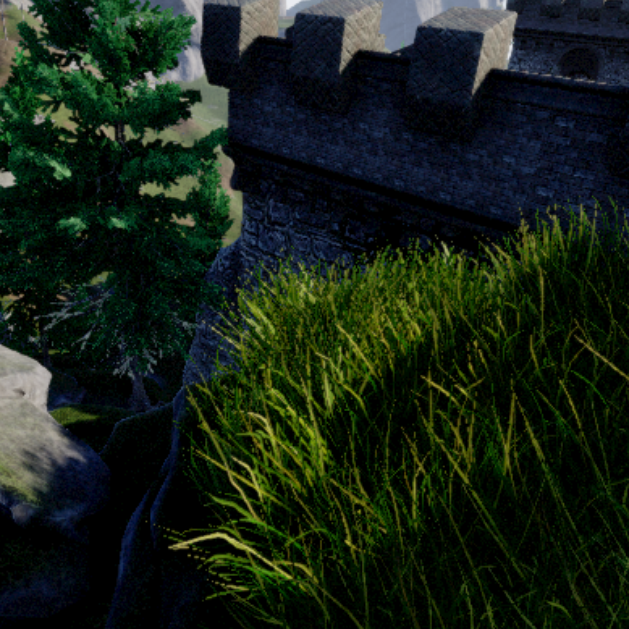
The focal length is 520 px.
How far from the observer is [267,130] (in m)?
12.8

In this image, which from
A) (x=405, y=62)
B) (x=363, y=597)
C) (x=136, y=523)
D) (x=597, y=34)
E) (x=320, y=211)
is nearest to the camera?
(x=363, y=597)

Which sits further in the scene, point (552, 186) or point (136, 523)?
point (552, 186)

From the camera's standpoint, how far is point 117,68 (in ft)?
36.6

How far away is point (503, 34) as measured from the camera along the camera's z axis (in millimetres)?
8832

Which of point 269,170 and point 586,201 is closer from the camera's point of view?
point 586,201

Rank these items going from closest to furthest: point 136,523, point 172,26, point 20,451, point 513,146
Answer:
point 136,523 < point 20,451 < point 513,146 < point 172,26

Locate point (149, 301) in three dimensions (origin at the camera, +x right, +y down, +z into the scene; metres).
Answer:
(-3.66, -0.34, 12.13)

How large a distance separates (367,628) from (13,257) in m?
13.7

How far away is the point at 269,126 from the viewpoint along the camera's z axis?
12.7 metres

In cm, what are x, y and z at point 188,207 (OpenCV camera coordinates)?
(-356, -314, 1529)

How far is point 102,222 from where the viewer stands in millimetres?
11522

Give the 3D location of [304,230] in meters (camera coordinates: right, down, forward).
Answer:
(-0.20, -2.25, 13.57)

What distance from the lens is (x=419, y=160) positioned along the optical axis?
10309mm

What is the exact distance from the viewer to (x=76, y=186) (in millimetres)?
11649

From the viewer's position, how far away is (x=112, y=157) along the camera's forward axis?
1223cm

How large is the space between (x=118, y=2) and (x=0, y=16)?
78903 mm

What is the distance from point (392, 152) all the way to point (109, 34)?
5.93 m

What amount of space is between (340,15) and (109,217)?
6.37 metres

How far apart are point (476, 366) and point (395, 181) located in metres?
8.80

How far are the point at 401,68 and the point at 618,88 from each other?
13.5ft

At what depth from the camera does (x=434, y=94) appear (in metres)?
9.18

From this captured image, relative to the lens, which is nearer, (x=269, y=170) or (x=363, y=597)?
(x=363, y=597)
